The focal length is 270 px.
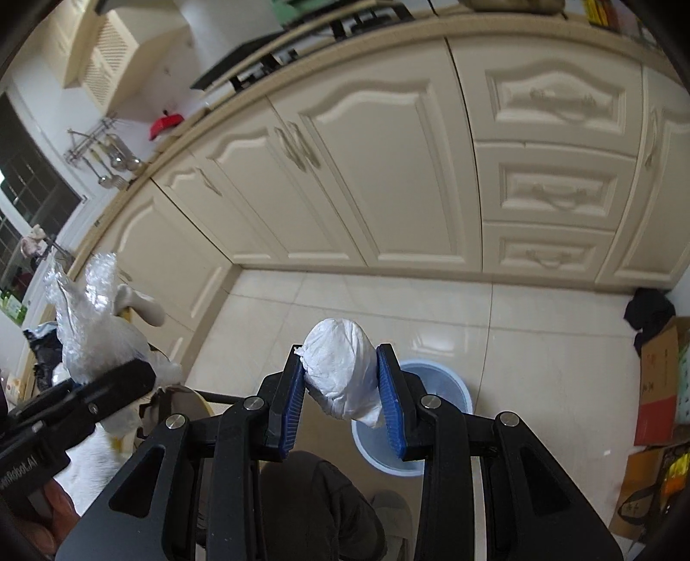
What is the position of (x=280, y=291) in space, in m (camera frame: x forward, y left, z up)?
(1.177, 0.262, -0.039)

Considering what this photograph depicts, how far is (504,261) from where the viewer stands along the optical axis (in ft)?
2.14

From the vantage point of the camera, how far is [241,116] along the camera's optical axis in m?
0.53

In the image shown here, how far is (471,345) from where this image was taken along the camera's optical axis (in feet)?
2.33

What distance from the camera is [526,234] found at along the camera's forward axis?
537 mm

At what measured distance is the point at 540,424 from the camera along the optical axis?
19.27 inches

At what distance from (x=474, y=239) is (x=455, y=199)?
0.14 meters

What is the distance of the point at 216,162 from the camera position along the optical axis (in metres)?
0.70

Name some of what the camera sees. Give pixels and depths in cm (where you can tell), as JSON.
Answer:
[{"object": "white crumpled paper wad", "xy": [340, 373], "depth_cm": 10.1}, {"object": "tiled floor", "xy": [538, 337], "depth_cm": 62.1}, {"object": "dark cloth", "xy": [649, 306]}, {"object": "clear plastic bag", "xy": [90, 324]}]

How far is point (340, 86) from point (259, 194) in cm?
46.5

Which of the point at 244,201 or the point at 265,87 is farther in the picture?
the point at 244,201

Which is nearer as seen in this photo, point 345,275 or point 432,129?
point 432,129

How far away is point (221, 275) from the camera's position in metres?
1.28

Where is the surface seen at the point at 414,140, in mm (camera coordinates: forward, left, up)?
(465, -154, 286)

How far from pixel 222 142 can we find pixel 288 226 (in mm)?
369

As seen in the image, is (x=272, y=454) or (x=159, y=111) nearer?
(x=272, y=454)

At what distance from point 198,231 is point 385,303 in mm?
920

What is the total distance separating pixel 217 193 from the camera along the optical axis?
842 mm
